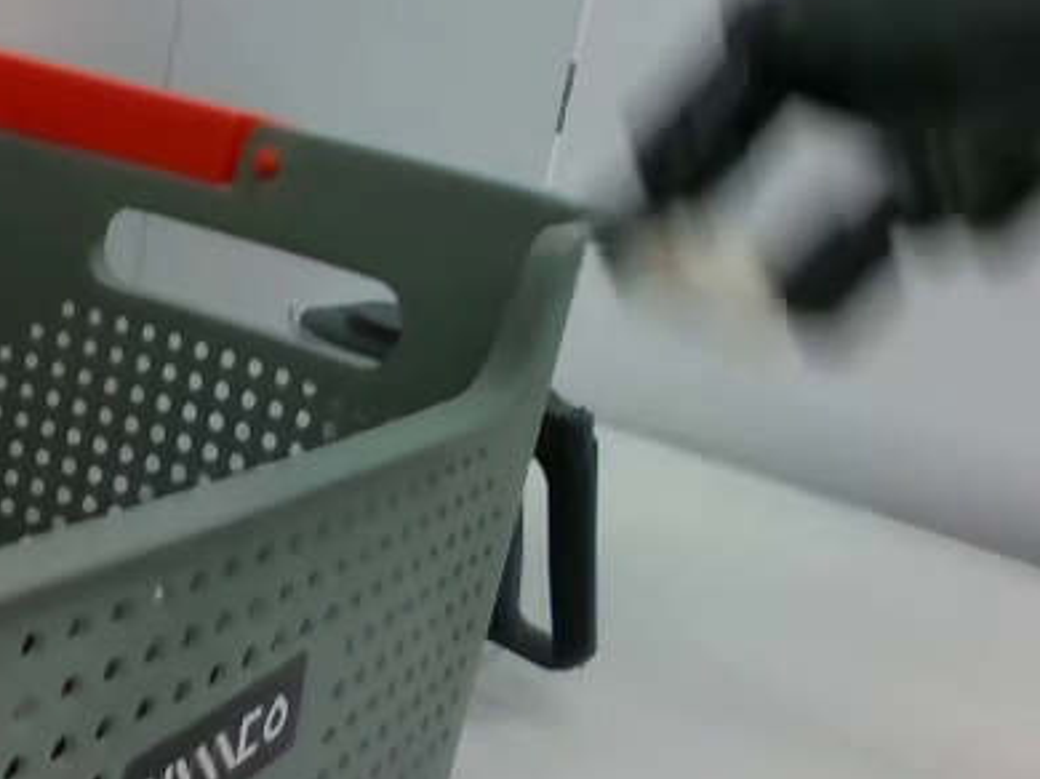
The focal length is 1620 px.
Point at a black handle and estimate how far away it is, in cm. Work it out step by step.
Position in the image: (564, 646)
Edges: (535, 663), (594, 436)
Apparent size = sqrt((594 - 535)^2 + (663 - 436)^2) = 235 px
Actual size ≈ 8.4 cm
Distance = focal length * actual size / apparent size = 1620 * 8.4 / 235 = 57.9 cm
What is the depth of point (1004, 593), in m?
0.803
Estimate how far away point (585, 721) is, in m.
0.583
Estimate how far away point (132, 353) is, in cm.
51.8
